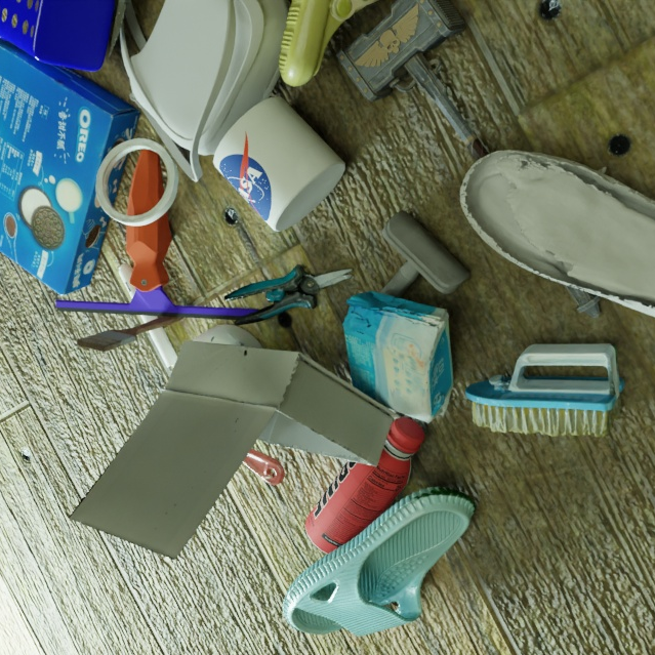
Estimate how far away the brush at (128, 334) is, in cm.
103.6
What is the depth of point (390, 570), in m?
0.951
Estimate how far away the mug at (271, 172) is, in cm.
91.6
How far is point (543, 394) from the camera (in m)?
0.819
